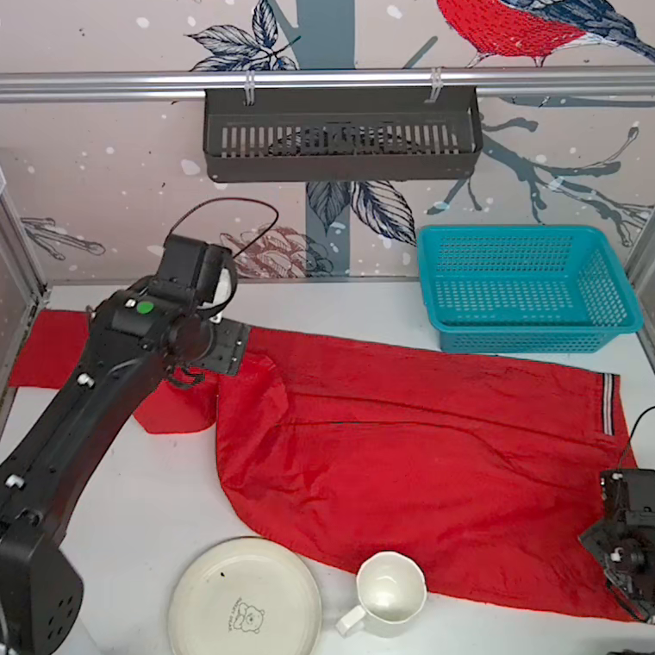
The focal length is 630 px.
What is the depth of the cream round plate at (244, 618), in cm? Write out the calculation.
Edges: (175, 583), (314, 653)
Real size: about 20.7 cm
Size in the image = sqrt((314 - 175)^2 + (653 - 583)^2) = 156 px
Depth = focal length * real size / size in the image = 630 * 20.7 / 156 = 83.6 cm
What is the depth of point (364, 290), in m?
1.28
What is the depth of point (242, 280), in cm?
129.3
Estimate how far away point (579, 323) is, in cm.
116.9
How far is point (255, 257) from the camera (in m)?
1.27
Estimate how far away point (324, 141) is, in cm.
109.6
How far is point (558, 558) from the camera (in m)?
0.87
